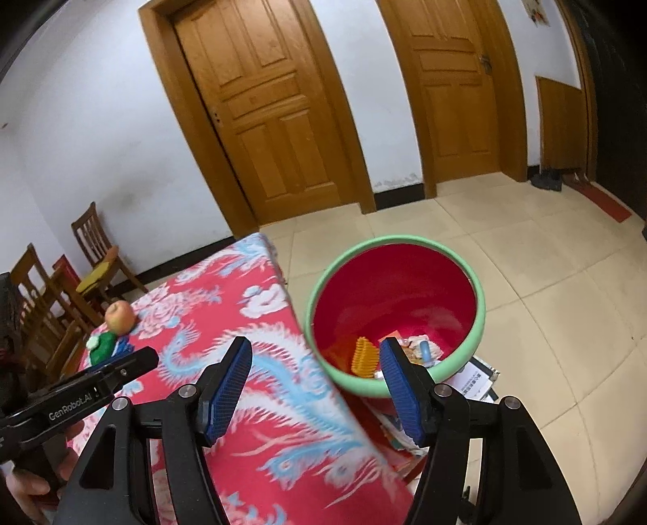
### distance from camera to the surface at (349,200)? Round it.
Close to 1.74 m.

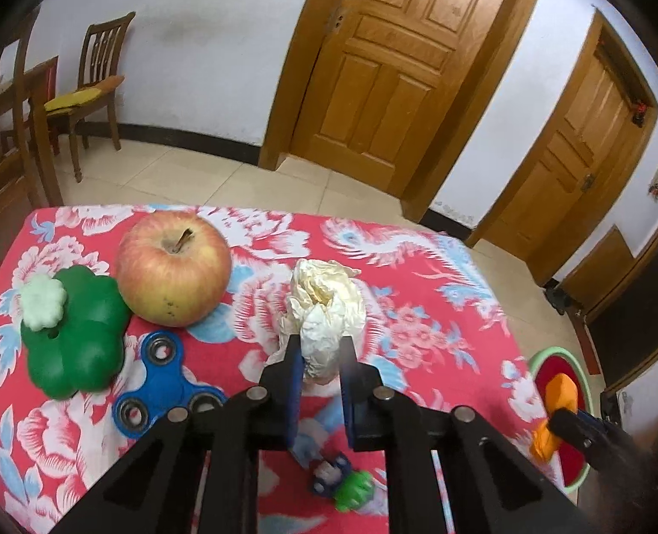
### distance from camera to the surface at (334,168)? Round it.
Close to 1.57 m.

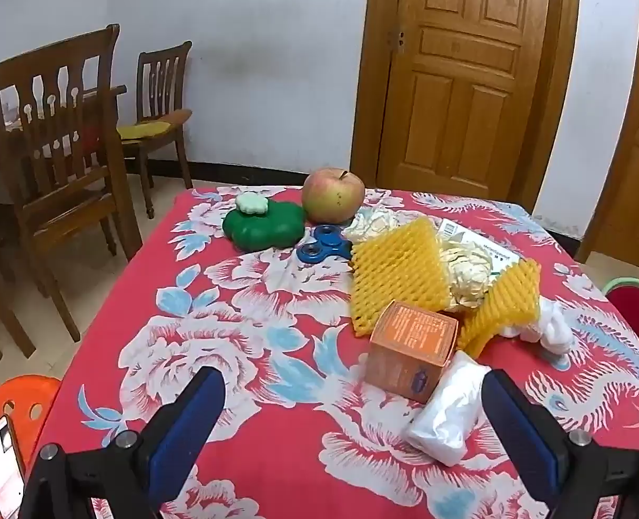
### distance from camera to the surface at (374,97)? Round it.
Close to 1.50 m.

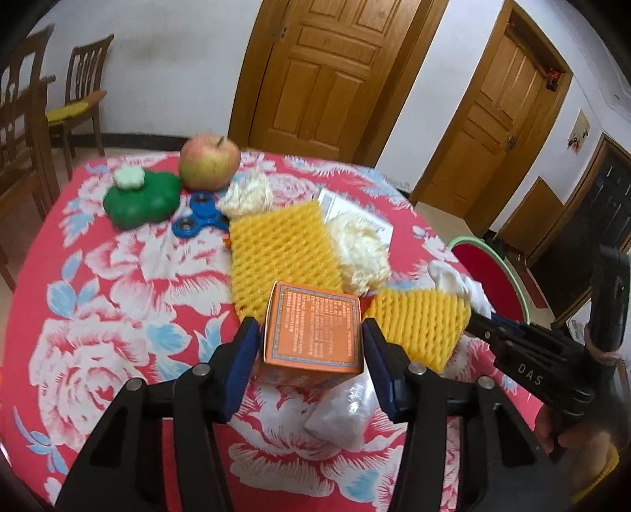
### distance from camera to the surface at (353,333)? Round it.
Close to 0.12 m.

